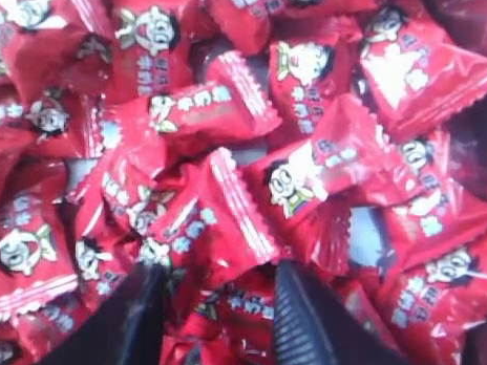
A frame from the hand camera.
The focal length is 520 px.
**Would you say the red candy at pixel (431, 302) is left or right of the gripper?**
Right.

